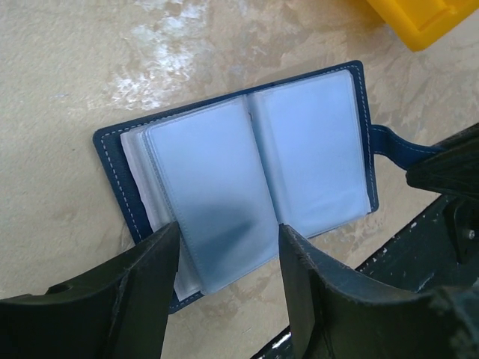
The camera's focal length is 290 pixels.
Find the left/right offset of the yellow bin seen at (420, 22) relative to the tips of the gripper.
Right by 120 millimeters.

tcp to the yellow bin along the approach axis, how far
116 millimeters.

